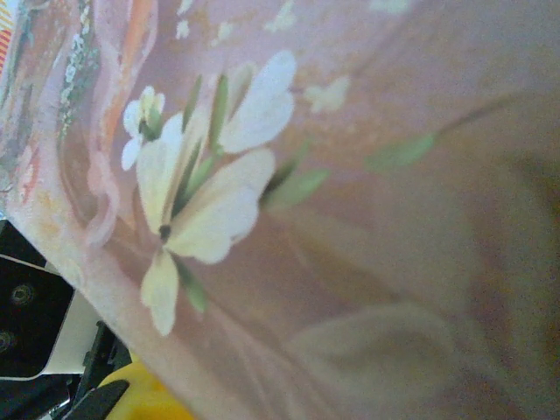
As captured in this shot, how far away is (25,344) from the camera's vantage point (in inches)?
5.08

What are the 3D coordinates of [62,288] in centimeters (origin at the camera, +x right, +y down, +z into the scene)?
(-8.7, 3.1, 13.9)

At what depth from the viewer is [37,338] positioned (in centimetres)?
13.3

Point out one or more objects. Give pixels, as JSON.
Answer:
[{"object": "painted white flower", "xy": [220, 213]}]

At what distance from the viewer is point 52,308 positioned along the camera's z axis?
0.14 m

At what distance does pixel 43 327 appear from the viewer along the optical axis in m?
0.13

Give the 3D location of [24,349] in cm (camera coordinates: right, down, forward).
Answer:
(-9.5, 5.2, 12.8)

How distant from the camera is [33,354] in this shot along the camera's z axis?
0.429ft

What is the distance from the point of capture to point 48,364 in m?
0.14

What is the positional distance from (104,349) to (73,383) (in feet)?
0.19

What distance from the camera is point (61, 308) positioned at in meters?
0.14

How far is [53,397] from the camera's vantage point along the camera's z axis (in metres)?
0.18
